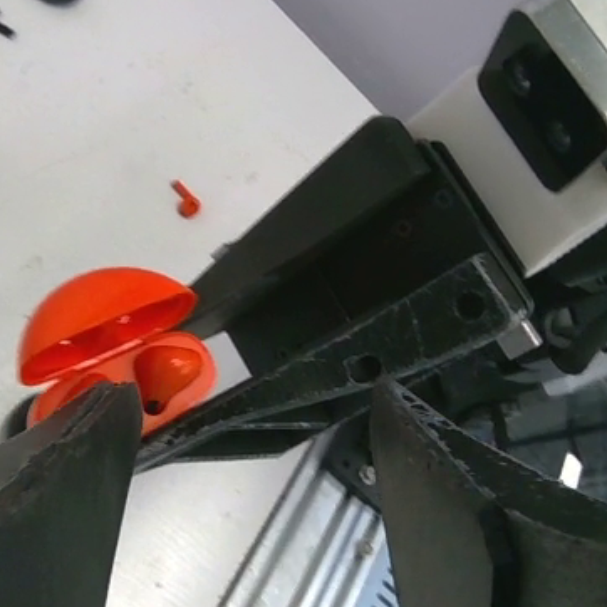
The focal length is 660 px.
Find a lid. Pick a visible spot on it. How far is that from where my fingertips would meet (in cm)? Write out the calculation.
Where the fingertips would meet: pixel (249, 393), depth: about 14.9 cm
Lid: pixel (104, 311), depth: about 15.3 cm
Ahead = object depth - fingertip depth = 15.3 - 14.9 = 0.4 cm
Right of the fingertips: about -3.4 cm
Down from the fingertips: about -1.9 cm
Straight-line distance = sqrt(ahead^2 + right^2 + down^2) = sqrt(0.4^2 + (-3.4)^2 + (-1.9)^2) = 3.9 cm
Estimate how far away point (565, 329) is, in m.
0.295
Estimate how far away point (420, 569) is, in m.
0.104
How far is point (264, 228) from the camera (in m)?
0.191
